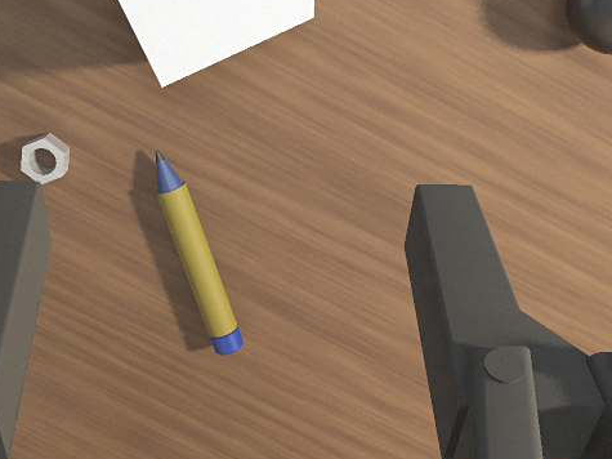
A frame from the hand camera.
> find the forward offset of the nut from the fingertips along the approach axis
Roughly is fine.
0.22 metres
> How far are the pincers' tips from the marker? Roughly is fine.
0.30 metres
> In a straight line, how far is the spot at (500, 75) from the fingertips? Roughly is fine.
0.30 metres
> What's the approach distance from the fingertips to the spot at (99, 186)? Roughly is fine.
0.22 metres
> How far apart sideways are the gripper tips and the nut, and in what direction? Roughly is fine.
left: 0.09 metres
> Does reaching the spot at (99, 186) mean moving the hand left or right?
left
